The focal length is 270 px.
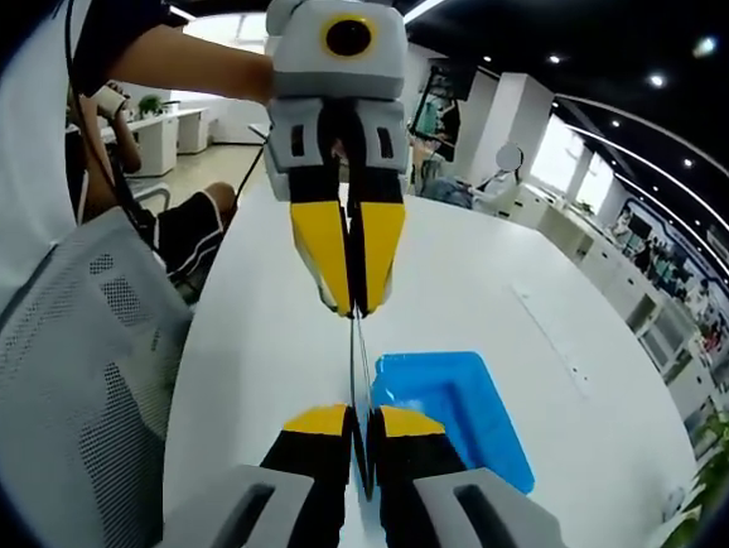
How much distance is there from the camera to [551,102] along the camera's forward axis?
9.741 feet

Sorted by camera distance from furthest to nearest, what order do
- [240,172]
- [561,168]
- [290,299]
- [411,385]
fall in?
1. [561,168]
2. [240,172]
3. [290,299]
4. [411,385]

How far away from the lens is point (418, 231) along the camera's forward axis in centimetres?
62.0

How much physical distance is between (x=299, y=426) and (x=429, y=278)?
1.349 feet

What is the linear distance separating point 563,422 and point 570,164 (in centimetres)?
600.8

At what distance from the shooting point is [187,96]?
9.878 feet

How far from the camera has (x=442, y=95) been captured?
1623 millimetres

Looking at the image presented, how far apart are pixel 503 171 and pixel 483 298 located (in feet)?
6.83

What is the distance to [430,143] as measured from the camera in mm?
2209

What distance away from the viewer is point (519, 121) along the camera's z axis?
319.6cm

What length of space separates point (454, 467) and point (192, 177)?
3.37 metres

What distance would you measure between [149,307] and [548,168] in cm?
573.6

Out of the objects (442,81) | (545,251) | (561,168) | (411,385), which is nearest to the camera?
(411,385)

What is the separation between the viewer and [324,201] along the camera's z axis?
0.11 meters

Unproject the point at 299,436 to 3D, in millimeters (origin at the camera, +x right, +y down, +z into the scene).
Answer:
(-22, 54, 76)

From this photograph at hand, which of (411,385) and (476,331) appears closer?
(411,385)

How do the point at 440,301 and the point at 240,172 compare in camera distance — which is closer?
the point at 440,301

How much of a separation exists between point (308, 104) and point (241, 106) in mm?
4711

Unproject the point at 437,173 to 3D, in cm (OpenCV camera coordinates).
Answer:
(69.5, -97.4, 238.8)

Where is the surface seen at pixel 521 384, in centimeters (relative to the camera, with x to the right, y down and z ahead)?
(22.3, 15.4, 30.8)

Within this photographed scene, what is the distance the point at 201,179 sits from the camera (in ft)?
8.03

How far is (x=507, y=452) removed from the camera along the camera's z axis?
0.609 ft

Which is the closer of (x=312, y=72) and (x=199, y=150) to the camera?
(x=312, y=72)
